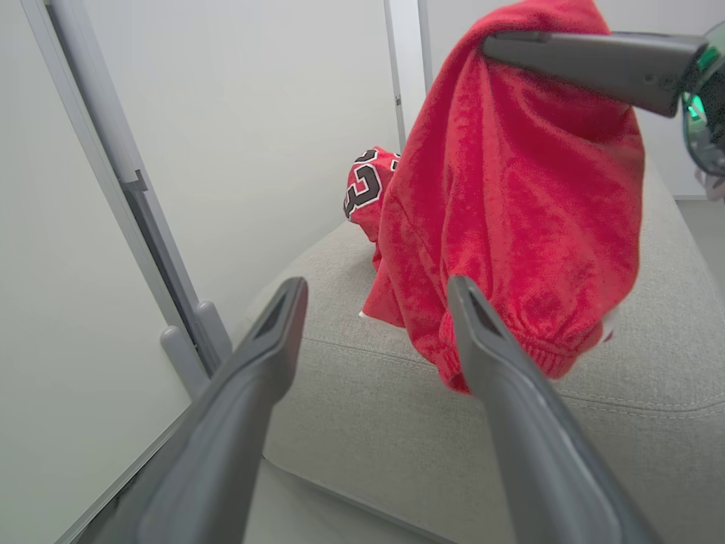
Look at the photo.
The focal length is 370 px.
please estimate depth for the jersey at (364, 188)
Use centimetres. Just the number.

38.2

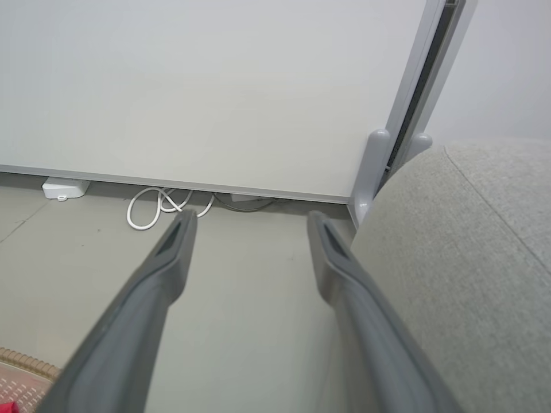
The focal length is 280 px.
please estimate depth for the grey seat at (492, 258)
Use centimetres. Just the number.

17.1

